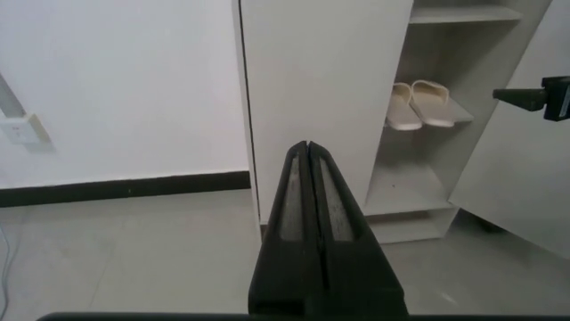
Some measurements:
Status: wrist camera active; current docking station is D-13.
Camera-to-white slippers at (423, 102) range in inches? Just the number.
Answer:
22.5
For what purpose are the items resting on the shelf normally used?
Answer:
Wearing on the feet
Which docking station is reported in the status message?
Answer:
D-13
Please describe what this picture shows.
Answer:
The picture shows a black gripper in front of a white cabinet, with a pair of pale slip-on shoes on an open shelf and a white wall to the left.
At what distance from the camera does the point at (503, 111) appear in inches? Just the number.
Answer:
18.5
